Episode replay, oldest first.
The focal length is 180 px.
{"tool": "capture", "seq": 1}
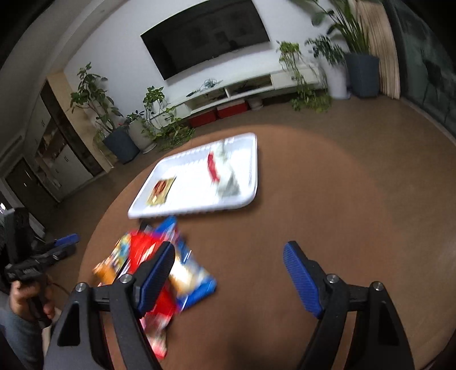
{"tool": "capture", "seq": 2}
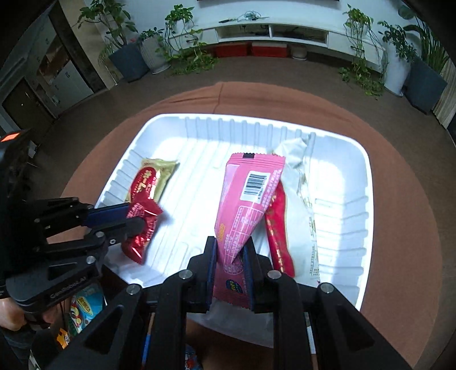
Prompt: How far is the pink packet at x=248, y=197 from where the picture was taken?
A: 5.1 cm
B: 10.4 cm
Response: B

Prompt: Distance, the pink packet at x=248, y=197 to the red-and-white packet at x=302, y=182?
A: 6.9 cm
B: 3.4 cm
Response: A

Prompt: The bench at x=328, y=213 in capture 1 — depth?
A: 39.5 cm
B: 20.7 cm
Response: B

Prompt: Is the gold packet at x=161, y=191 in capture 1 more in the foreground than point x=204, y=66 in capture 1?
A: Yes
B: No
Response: A

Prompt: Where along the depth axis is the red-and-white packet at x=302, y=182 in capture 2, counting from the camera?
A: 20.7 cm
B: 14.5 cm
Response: B

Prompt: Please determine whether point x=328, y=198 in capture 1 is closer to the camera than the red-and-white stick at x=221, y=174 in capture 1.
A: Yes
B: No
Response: A

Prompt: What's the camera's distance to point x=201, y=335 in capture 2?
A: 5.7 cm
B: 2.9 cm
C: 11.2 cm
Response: C

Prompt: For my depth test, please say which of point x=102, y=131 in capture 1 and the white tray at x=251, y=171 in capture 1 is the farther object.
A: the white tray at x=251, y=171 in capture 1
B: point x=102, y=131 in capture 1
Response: B

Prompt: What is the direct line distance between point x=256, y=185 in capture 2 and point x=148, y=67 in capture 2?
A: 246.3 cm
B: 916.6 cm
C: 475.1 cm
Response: A

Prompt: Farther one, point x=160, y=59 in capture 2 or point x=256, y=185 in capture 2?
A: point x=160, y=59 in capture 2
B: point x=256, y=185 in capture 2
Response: A

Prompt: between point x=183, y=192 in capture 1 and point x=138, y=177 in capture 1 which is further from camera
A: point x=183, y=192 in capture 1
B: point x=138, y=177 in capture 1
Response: B

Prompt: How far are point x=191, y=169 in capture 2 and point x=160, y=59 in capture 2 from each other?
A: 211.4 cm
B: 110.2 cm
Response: A

